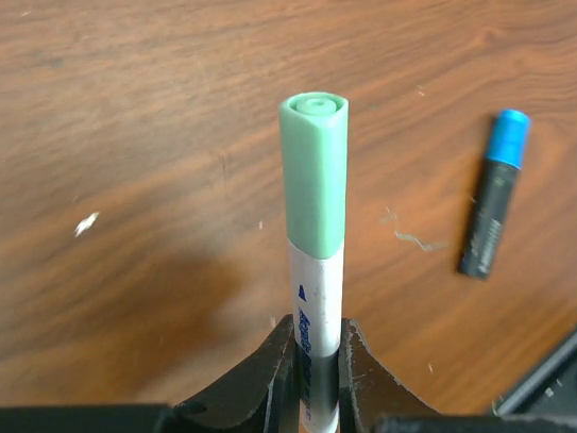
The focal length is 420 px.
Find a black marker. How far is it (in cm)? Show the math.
Location: (503, 160)
Opposite edges: (474, 275), (515, 110)
Size in the image = sqrt((515 - 474)^2 + (275 - 110)^2) = 170 px
Actual size: about 10.4 cm
Depth = focal length * actual size / size in the image = 420 * 10.4 / 170 = 25.7 cm
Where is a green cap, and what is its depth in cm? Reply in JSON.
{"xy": [314, 117], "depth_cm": 7.1}
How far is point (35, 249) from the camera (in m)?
0.140
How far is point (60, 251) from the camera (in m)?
0.144
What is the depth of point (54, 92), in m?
0.136
